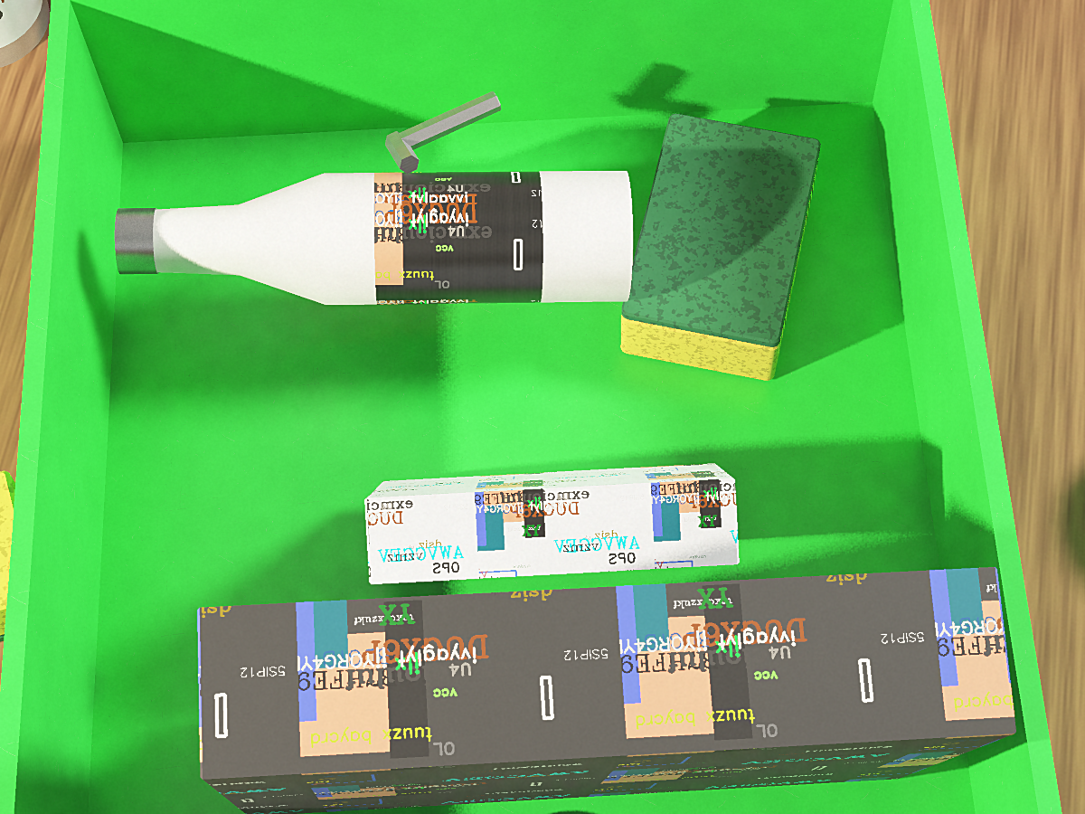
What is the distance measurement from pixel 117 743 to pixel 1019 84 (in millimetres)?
554

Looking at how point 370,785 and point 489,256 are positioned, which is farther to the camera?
point 489,256

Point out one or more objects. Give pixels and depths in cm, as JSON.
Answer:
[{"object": "box", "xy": [551, 524], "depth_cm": 85.0}, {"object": "sponge", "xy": [720, 247], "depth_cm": 96.4}]

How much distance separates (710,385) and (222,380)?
0.765 feet

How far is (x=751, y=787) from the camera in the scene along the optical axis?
0.884m

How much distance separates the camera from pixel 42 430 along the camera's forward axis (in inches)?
33.44

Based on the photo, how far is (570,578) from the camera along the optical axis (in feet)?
3.068

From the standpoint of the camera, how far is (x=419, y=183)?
92.2cm

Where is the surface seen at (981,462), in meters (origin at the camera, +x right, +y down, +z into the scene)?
(0.177, 0.022, 0.830)

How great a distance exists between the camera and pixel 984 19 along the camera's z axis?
1072 mm

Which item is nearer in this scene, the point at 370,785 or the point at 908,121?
the point at 370,785

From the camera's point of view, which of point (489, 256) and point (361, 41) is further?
point (361, 41)

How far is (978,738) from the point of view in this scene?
28.41 inches

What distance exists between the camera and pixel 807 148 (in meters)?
0.988

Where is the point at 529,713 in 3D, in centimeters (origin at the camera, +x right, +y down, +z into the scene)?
(-0.4, 10.5, 70.5)

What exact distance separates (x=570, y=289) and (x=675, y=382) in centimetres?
8.2

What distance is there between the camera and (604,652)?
28.02 inches

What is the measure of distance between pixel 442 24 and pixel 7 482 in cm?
29.3
